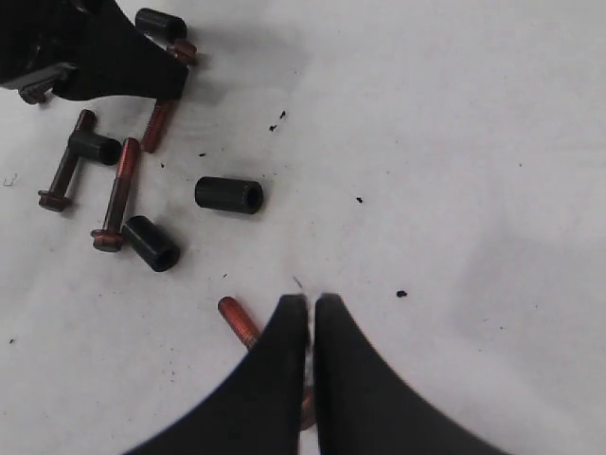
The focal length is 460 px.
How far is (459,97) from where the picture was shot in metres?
0.23

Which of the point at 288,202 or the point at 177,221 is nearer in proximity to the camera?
the point at 288,202

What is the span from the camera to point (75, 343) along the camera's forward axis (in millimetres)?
282

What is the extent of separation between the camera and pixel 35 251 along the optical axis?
12.67 inches

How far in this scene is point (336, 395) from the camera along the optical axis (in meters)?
0.08

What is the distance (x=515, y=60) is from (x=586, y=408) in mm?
153

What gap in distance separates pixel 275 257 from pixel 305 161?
0.180 feet

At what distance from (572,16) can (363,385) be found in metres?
0.22

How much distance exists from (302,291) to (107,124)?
19.9 centimetres

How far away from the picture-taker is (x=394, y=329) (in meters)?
0.21

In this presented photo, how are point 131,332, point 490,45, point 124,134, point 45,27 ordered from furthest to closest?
1. point 124,134
2. point 131,332
3. point 490,45
4. point 45,27

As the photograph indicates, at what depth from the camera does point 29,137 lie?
1.195ft

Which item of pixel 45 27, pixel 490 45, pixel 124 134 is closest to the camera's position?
pixel 45 27

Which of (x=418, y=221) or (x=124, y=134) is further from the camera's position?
(x=124, y=134)

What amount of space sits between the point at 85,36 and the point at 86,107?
0.15m

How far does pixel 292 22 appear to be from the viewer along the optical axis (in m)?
0.29

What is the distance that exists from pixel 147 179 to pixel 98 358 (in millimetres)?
111

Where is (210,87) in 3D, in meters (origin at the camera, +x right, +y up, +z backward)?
(-0.063, 0.078, -0.301)

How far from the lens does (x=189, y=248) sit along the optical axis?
0.882 ft

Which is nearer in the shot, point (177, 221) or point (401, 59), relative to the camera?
point (401, 59)

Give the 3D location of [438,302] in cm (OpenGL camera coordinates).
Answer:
(5.7, -4.2, -20.4)

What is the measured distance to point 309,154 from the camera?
10.04 inches

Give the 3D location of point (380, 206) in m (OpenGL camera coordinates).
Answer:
(0.036, 0.001, -0.229)
